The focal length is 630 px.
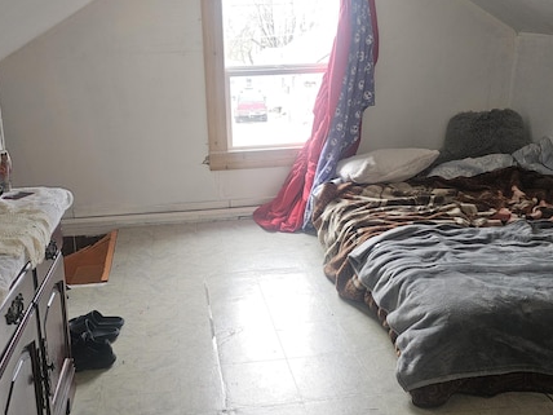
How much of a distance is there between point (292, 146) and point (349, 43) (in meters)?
0.76

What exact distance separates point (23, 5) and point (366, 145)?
8.20 feet

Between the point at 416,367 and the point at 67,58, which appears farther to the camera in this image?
the point at 67,58

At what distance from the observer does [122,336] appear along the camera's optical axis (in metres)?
2.71

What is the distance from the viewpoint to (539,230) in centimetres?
303

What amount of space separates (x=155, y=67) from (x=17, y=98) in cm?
86

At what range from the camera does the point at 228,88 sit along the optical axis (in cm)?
406

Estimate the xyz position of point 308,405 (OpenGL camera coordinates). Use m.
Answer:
(0.11, -0.70, -2.25)

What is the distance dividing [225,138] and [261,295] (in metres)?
1.37

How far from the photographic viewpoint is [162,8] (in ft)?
12.5

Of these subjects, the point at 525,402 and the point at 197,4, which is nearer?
the point at 525,402

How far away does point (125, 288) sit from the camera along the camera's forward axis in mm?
3175

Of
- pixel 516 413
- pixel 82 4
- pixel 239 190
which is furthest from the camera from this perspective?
pixel 239 190

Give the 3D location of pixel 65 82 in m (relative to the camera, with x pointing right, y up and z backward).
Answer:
(-1.30, 0.77, -3.81)

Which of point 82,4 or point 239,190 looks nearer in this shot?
point 82,4

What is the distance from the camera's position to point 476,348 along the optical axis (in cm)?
223

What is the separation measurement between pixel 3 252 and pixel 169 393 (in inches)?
39.5

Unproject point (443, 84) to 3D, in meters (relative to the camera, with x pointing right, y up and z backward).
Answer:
(1.13, 0.83, -4.30)

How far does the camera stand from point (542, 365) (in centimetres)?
227

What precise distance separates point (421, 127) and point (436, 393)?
2479 millimetres

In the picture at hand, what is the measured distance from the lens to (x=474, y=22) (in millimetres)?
4217

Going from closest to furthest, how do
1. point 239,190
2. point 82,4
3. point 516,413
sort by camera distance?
point 516,413, point 82,4, point 239,190

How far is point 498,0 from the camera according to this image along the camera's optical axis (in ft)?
12.6
